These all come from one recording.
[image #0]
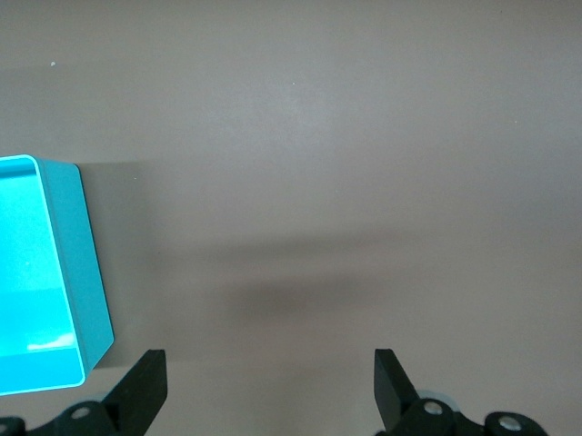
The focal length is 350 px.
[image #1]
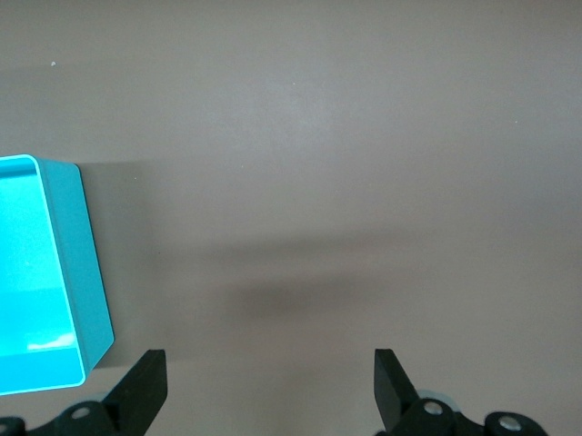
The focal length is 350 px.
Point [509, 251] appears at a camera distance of 22.2 inches.
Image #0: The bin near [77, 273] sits 19.6 inches from the camera.
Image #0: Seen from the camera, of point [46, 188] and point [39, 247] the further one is point [39, 247].
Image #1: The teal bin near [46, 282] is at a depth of 22.2 inches.
